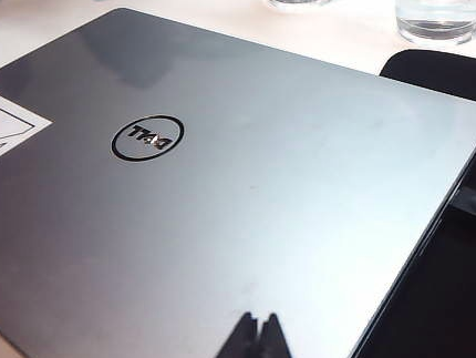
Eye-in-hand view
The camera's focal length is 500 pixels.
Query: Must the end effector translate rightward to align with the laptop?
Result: No
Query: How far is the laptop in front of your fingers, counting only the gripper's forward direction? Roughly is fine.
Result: 14 cm
